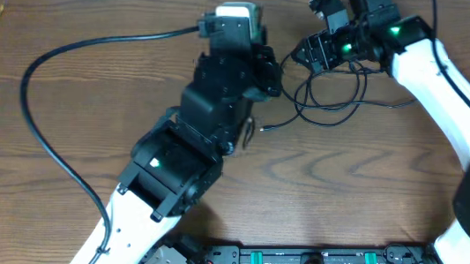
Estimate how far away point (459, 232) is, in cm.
57.4
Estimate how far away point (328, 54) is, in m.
0.700
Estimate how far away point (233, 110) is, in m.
0.401
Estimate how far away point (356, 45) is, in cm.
66.5
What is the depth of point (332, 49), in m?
0.704
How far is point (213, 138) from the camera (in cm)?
40.8
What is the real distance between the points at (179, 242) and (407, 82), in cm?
46.9
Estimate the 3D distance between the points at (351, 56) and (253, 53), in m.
0.249
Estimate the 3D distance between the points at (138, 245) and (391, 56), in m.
0.391
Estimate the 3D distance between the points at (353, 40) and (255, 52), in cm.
23.7
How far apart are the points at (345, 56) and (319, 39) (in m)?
0.054
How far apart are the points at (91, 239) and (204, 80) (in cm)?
19.5
